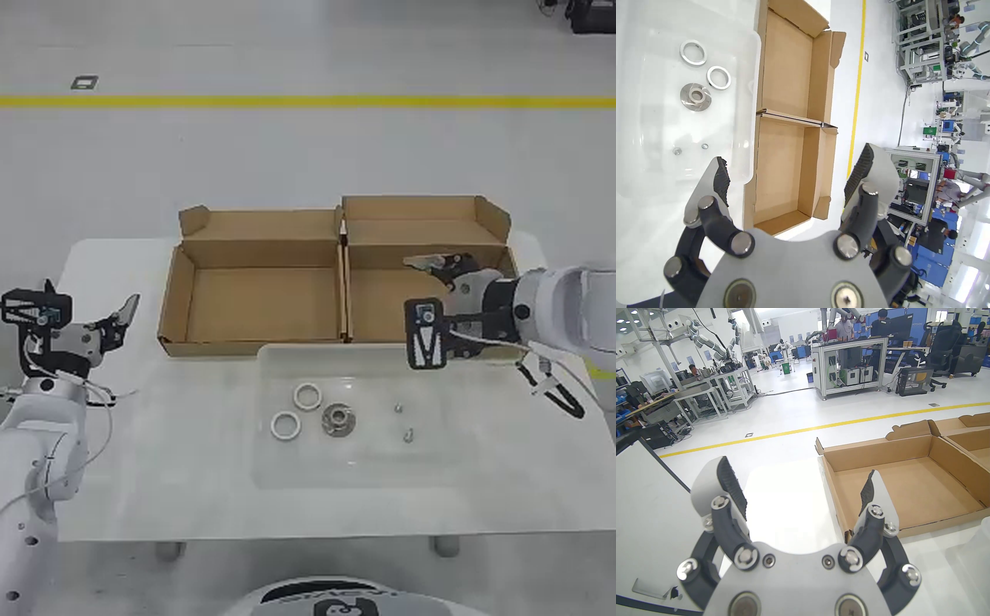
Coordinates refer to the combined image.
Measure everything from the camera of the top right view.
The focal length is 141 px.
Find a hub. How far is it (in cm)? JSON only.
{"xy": [695, 97], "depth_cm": 28.2}
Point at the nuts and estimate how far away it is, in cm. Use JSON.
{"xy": [676, 151], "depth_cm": 28.4}
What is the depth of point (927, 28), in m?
2.272
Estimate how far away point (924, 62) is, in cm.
249.8
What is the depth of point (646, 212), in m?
0.263
